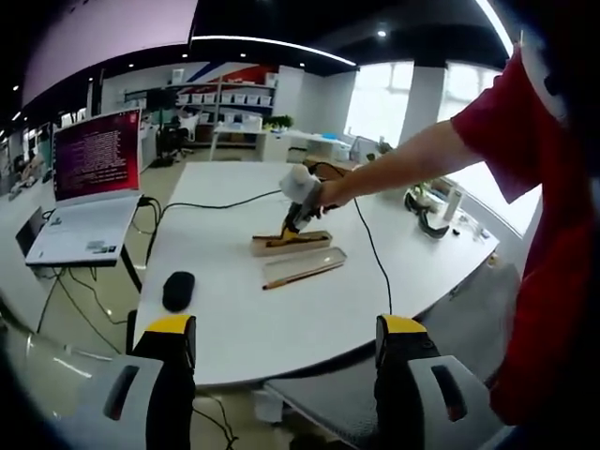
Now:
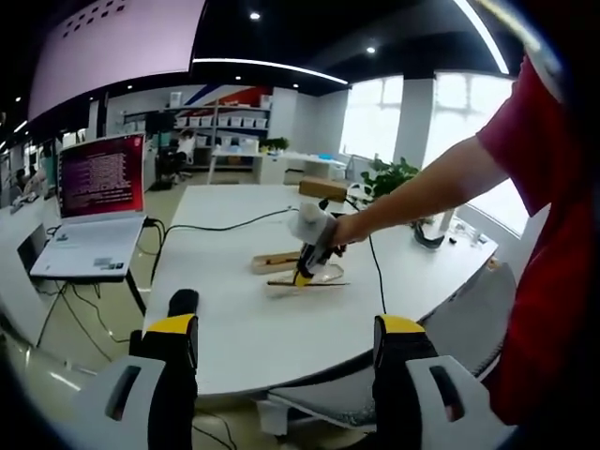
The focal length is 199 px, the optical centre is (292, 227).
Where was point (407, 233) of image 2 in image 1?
[411, 220]
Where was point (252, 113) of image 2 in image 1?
[257, 91]
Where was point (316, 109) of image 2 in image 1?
[322, 89]
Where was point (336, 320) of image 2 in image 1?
[335, 308]
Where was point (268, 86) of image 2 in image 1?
[274, 64]
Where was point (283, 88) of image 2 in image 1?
[289, 67]
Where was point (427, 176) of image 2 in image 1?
moved
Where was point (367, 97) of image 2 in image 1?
[375, 80]
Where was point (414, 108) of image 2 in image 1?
[423, 95]
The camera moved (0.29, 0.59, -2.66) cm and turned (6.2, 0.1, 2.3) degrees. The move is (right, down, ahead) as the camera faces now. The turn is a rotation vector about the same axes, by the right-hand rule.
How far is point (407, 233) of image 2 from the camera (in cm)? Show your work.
In image 1: (411, 220)
Lens distortion: too large to triangulate
Depth by eye ≈ 91.8 cm
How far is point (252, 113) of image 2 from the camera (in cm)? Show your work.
In image 1: (257, 91)
Lens distortion: too large to triangulate
Depth by eye ≈ 512.3 cm
